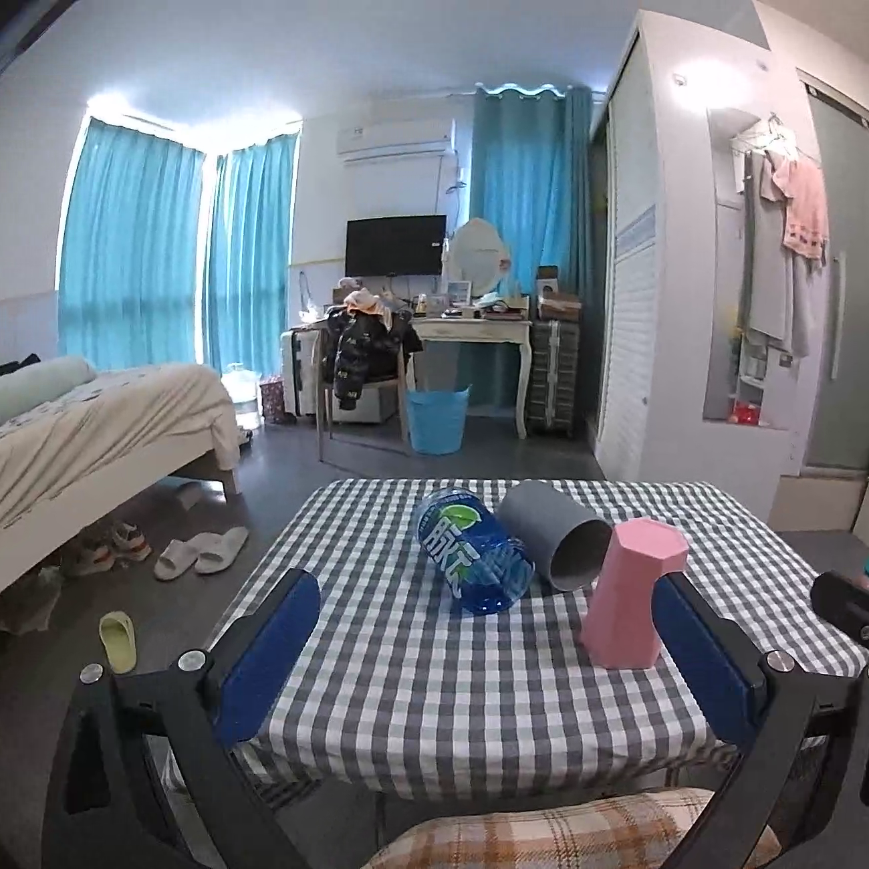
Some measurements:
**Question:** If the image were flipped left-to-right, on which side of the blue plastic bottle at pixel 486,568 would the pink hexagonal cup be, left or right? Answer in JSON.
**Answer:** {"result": "left"}

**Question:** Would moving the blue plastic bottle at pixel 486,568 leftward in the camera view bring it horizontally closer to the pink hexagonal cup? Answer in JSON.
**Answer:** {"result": "no"}

